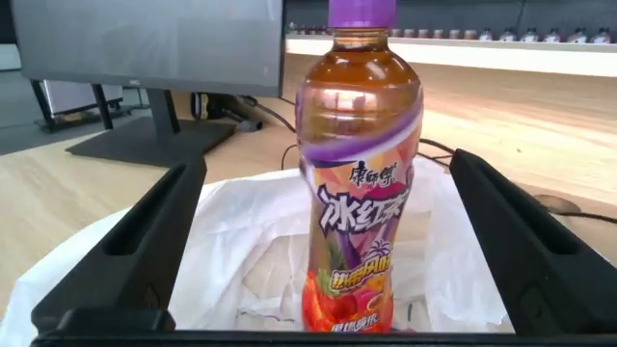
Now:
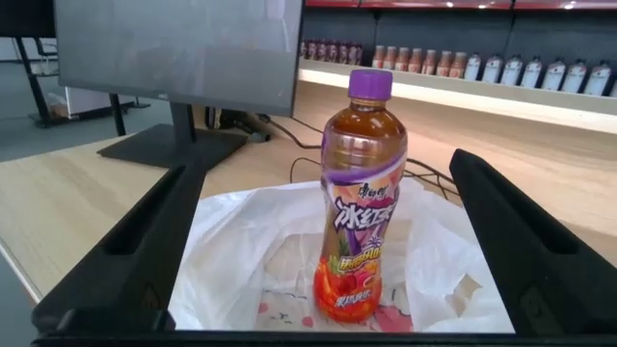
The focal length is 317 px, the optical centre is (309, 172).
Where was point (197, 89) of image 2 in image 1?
[172, 71]
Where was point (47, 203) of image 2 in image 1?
out of view
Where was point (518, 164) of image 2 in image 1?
[555, 139]
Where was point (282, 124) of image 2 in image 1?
[272, 108]
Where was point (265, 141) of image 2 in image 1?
[257, 129]
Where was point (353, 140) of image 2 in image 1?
[339, 94]
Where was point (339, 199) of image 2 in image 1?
[323, 188]
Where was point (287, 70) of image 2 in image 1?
[272, 42]
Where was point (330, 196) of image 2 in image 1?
[311, 184]
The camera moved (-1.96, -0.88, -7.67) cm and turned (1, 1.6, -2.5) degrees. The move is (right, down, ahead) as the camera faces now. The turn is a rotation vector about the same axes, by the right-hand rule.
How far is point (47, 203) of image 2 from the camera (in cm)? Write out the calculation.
In image 1: out of view, so can't triangulate
Depth ≈ 45.5 cm
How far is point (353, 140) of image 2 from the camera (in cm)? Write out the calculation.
In image 1: (339, 94)
Lens distortion: small
With the camera's turn undone = (339, 94) rotated by (-1, -1.6, 2.5) degrees = (333, 101)
Shift in y = 101 - 140 = -39 px
Pixels from centre = 101 - 172 = -71 px
Depth = (focal length · move down - pixels from centre · move ahead) / shift = (317 · (-0.88) - (-71) · (-7.67)) / (-39) = (-278.96 - 544.57) / (-39) = -823.53 / (-39) = 21.1 cm
